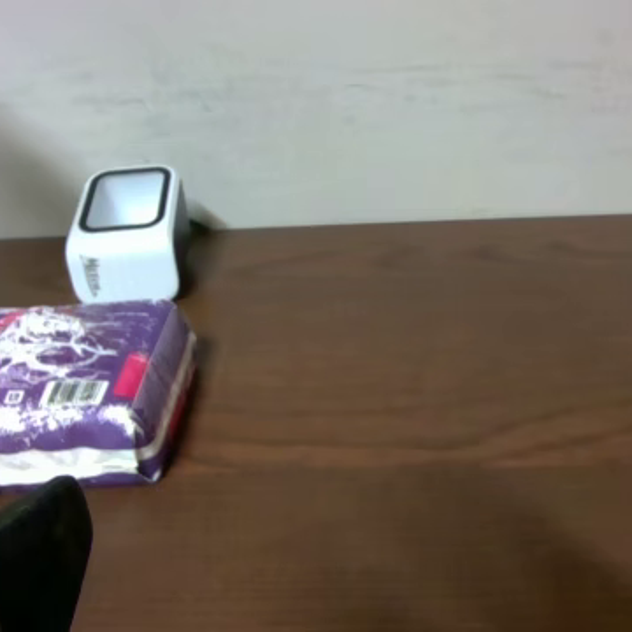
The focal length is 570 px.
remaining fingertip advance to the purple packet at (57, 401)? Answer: Roughly 17.7 cm.
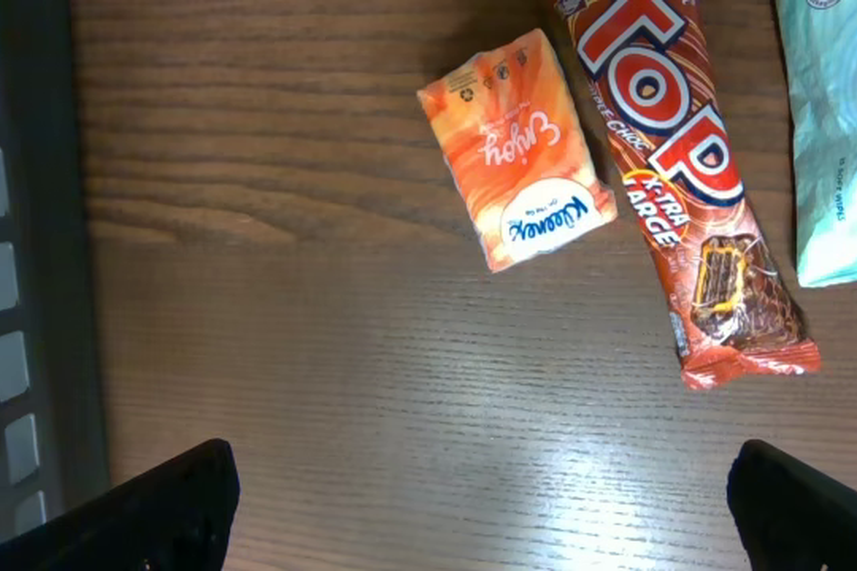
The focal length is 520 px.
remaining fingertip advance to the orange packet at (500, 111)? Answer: Roughly 12.1 cm.
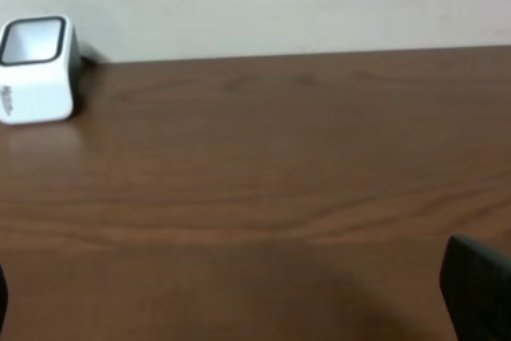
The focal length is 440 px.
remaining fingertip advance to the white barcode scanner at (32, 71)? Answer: Roughly 37.1 cm.
